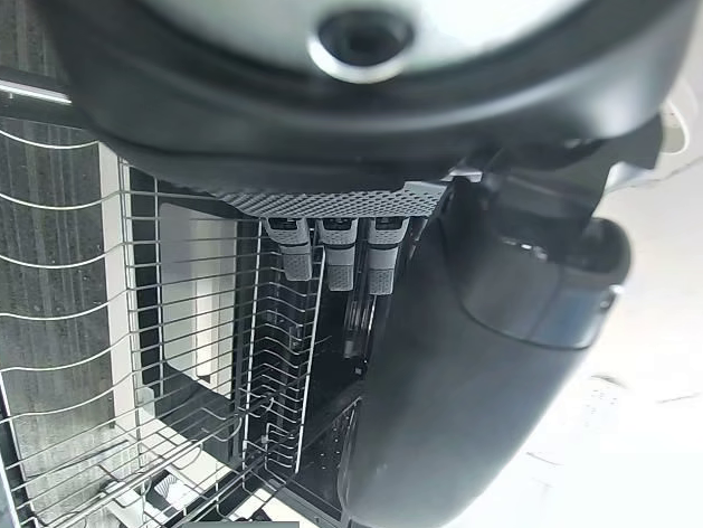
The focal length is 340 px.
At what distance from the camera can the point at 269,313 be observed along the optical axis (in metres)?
0.48

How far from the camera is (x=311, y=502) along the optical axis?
0.50 meters

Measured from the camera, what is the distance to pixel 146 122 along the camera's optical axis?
0.06m

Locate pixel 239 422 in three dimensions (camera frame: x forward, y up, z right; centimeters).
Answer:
(52.9, -24.8, -17.5)

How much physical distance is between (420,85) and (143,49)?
38 millimetres

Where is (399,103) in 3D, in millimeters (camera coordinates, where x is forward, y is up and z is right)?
(50, 23, 7)

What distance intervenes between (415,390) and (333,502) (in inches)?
21.07

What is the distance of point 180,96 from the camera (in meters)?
0.05

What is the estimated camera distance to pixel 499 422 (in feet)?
0.21

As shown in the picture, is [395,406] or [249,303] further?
[249,303]

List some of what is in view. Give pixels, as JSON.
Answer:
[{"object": "rack wires", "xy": [127, 332]}]

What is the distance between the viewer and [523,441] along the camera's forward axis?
2.69 inches

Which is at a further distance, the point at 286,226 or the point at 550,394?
the point at 286,226

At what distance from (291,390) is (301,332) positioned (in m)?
0.10

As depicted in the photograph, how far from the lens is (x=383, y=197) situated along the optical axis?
98 millimetres

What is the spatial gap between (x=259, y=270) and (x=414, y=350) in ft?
1.41

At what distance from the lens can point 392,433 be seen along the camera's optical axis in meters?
0.08

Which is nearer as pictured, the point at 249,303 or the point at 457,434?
the point at 457,434
